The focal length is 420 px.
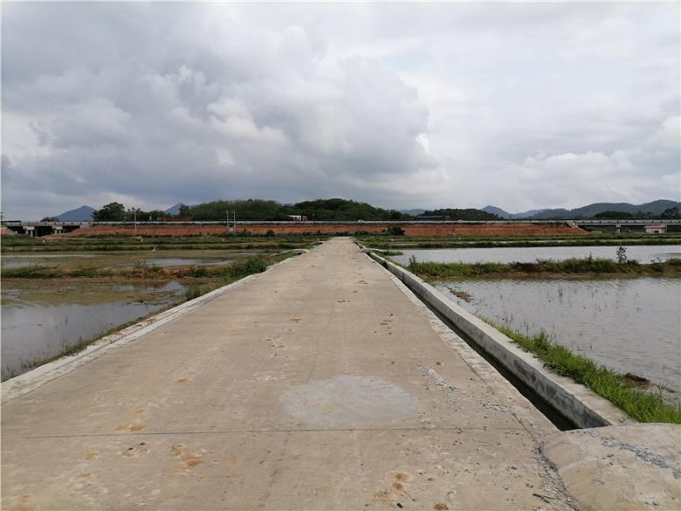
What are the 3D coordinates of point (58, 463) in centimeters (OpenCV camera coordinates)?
(-190, 141, 285)

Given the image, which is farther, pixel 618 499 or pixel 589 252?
pixel 589 252

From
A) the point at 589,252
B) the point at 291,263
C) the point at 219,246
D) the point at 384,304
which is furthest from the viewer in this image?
the point at 219,246

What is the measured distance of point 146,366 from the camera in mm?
4980

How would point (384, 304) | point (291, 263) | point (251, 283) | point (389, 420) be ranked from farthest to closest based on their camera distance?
point (291, 263)
point (251, 283)
point (384, 304)
point (389, 420)

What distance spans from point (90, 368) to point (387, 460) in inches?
155

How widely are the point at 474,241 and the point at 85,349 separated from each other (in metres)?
47.4

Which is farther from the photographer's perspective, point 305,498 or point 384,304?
point 384,304

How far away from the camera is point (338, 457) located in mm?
2871

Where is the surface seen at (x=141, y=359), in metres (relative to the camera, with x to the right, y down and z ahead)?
(-2.49, 1.30, 5.27)

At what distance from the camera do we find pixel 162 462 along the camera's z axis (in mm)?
2830

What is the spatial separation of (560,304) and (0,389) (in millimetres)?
12098

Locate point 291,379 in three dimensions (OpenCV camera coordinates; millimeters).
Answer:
(-516, 1297, 4406)

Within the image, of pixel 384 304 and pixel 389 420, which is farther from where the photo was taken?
pixel 384 304

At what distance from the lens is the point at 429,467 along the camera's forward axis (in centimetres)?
273

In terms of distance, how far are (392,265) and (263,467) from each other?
15.8 metres

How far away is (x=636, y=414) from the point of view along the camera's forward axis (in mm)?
3469

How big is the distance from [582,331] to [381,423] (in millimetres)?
6722

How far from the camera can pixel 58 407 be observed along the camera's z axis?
3.80 meters

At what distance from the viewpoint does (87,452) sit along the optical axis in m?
2.99

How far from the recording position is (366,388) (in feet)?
13.6

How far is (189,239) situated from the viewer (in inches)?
2406

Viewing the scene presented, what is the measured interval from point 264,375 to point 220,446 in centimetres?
154
